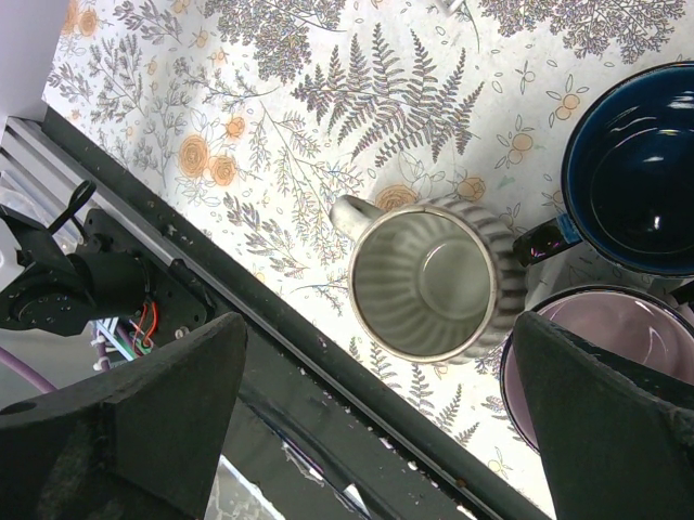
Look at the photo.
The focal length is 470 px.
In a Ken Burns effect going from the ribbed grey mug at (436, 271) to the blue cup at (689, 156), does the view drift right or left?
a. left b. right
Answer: b
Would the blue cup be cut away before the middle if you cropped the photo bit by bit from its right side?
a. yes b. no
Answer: a
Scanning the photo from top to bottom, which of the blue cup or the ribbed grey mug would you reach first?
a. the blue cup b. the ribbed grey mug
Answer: a
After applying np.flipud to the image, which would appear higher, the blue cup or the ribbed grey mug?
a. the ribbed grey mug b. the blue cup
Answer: a
